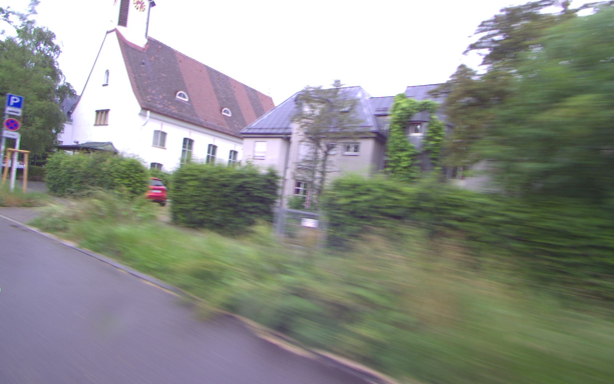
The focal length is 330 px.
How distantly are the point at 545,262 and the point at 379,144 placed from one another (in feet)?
49.3

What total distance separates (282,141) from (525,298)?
18865mm

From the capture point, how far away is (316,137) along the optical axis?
18.8 meters

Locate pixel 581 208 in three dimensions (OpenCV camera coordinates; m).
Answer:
(4.82, 0.27, 5.75)

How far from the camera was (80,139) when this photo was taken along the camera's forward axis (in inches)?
1220

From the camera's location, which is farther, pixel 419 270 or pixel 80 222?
pixel 80 222

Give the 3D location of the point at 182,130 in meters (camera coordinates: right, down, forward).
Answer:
(-10.64, -5.07, 28.72)

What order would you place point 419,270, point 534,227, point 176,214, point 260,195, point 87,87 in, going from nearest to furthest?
point 419,270, point 534,227, point 260,195, point 176,214, point 87,87

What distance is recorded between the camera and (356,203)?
26.1ft

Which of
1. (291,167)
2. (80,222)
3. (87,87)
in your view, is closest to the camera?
(80,222)

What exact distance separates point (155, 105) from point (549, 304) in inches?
1095

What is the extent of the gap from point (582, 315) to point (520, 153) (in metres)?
2.99

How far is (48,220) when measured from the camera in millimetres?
8337

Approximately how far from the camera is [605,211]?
554cm

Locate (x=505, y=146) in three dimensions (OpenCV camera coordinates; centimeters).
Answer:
(433, -95, 721)

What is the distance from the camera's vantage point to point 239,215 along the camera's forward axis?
1045 cm

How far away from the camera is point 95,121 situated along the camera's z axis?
29.6 m

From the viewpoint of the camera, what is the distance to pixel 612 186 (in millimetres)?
5554

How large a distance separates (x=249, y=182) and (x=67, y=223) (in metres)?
4.56

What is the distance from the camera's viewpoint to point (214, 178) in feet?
35.2

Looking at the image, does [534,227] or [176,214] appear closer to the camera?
[534,227]

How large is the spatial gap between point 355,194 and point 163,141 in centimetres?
2430

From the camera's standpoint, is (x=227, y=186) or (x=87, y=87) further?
(x=87, y=87)
